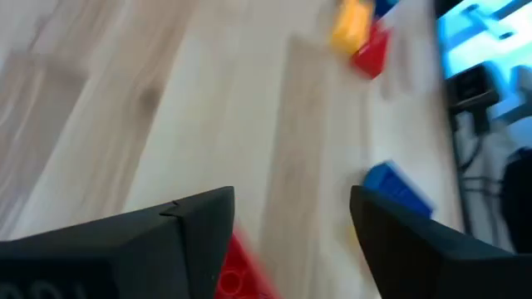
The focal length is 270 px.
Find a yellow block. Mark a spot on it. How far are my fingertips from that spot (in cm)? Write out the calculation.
Where the fingertips would meet: pixel (293, 199), depth ≈ 11.0 cm
Yellow block: pixel (350, 36), depth ≈ 27.6 cm
Ahead = object depth - fingertip depth = 27.6 - 11.0 = 16.6 cm
Right of the fingertips ≈ 7.4 cm
Down from the fingertips ≈ -13.8 cm
Distance = √(ahead² + right² + down²) = √(16.6² + 7.4² + (-13.8)²) = 22.8 cm
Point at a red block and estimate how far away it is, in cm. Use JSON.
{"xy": [368, 59], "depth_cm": 27.9}
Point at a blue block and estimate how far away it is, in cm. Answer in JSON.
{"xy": [385, 179], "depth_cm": 22.4}
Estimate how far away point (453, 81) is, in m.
0.343
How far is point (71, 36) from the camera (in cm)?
16.7
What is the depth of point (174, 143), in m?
0.175
